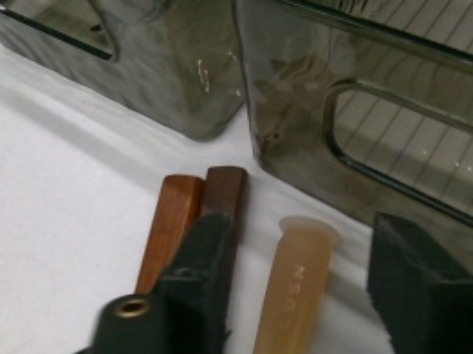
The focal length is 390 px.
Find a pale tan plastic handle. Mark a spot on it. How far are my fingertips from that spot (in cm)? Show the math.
Where the fingertips would meet: pixel (292, 236), depth ≈ 11.2 cm
Pale tan plastic handle: pixel (311, 237), depth ≈ 12.5 cm
Forward = object depth - fingertip depth = 12.5 - 11.2 = 1.3 cm
Right of the fingertips ≈ 0.7 cm
Down from the fingertips ≈ 0.1 cm
Distance = √(forward² + right² + down²) = √(1.3² + 0.7² + 0.1²) = 1.5 cm
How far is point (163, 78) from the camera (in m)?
0.142
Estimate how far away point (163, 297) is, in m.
0.068
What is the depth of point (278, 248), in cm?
12.9
